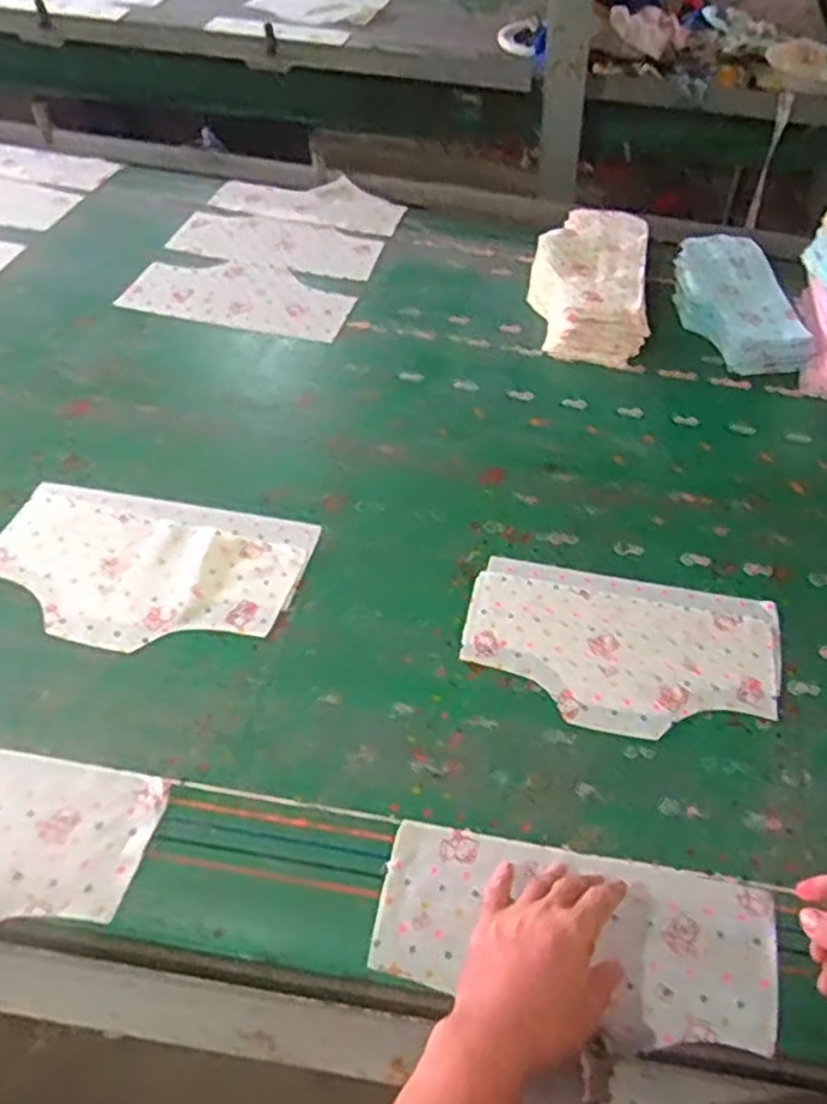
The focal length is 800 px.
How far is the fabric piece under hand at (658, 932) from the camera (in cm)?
65.1
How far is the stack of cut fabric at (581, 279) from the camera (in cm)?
122.8
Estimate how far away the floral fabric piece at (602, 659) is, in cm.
83.0
